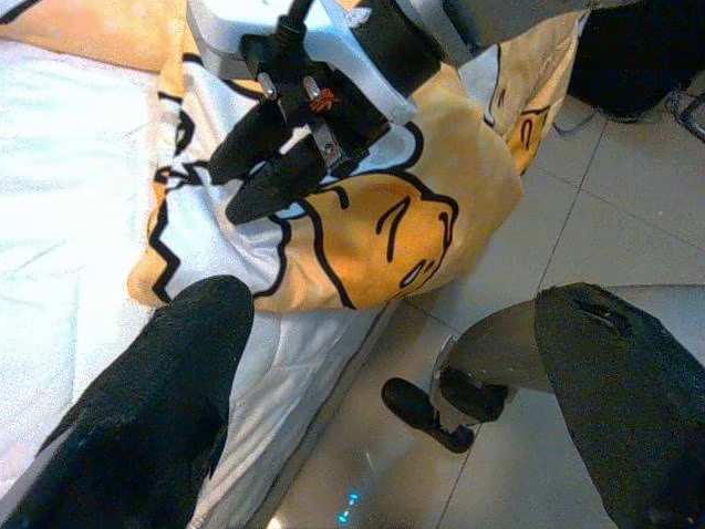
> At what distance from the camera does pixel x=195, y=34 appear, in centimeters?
15.9
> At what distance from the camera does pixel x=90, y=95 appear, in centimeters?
32.6
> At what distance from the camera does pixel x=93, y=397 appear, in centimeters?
6.1
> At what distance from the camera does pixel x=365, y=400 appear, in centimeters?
82.5
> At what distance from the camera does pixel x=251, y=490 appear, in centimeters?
37.3
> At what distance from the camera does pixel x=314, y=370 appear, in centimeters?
35.4
